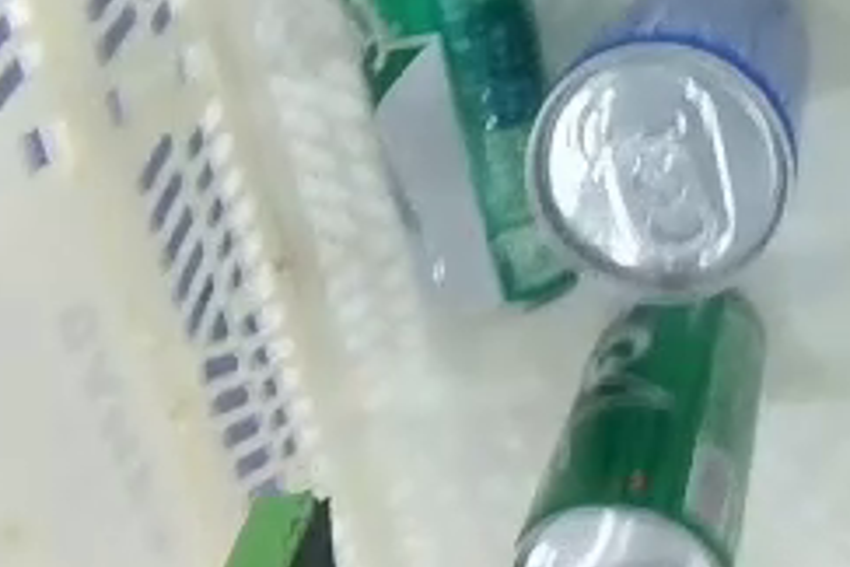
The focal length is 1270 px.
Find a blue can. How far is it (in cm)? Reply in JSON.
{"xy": [662, 152], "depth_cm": 24.0}
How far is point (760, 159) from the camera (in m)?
0.24
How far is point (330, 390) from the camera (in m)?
0.42
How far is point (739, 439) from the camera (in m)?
0.32
